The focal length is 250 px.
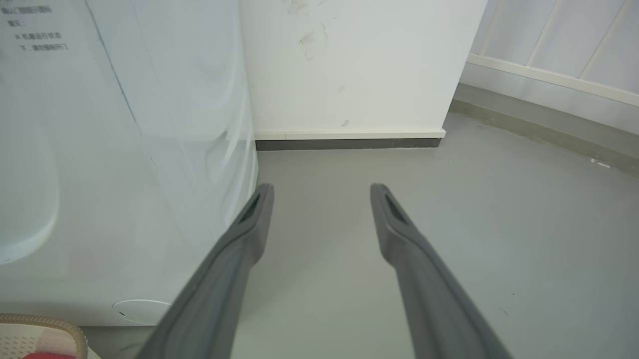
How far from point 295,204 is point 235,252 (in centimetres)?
63.9

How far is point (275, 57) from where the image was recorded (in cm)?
74.0

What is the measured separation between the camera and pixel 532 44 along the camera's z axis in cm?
111.9

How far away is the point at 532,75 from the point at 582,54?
195 millimetres

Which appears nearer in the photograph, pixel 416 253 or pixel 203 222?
pixel 416 253

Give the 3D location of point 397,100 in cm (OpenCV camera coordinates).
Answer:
(26.9, -26.4, 84.9)

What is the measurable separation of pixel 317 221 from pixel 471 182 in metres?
0.54

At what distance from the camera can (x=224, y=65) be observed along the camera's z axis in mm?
459

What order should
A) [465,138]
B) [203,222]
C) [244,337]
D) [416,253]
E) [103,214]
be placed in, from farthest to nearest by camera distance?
[465,138] → [244,337] → [203,222] → [103,214] → [416,253]

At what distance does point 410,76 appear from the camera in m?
0.80

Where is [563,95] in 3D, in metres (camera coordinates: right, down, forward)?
(1.175, -0.390, 1.135)

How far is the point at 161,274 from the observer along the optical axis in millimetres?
316

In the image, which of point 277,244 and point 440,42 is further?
point 440,42

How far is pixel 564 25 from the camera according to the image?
1021 mm

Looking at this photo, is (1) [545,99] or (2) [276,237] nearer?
(2) [276,237]

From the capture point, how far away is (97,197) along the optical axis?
22.5 centimetres

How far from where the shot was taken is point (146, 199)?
0.23 m

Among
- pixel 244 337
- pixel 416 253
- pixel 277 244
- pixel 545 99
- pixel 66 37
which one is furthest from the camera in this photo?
pixel 545 99

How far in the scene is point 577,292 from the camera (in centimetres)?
51.8

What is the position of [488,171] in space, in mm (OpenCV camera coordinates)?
(599, -20, 860)

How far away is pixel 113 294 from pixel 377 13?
0.86m

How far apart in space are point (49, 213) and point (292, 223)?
0.48 m

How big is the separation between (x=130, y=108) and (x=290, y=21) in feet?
2.09
